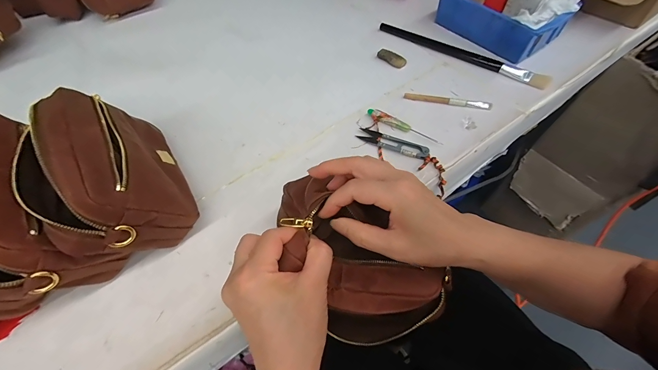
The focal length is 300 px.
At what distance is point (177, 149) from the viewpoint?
43.5 cm

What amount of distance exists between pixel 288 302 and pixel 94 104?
305 mm

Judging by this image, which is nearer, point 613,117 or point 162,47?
point 162,47

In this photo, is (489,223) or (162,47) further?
(162,47)

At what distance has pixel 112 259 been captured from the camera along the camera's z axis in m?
0.308

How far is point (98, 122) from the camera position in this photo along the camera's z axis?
307 millimetres

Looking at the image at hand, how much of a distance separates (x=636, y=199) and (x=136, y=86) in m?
1.173

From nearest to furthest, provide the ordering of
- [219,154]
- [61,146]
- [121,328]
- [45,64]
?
[61,146]
[121,328]
[219,154]
[45,64]

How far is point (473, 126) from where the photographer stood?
1.456 feet

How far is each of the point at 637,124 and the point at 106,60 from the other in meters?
1.117

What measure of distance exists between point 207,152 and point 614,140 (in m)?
0.912

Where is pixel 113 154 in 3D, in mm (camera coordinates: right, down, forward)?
(-209, -30, 294)

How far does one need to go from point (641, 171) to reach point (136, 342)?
105.6 cm

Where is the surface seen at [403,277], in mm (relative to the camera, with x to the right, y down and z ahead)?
(69, 86, 282)

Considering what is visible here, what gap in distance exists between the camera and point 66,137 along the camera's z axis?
27.8 cm

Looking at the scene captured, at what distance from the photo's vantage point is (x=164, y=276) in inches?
13.33

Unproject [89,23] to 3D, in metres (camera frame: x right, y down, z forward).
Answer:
(-0.502, -0.338, 0.636)

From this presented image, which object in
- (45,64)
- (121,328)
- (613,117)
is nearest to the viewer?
(121,328)

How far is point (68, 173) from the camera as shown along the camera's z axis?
0.258 metres

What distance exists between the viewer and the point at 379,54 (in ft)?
1.772

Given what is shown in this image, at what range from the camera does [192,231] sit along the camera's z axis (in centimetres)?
36.8

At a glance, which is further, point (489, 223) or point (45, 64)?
point (45, 64)

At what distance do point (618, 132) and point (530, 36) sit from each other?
44.3 cm
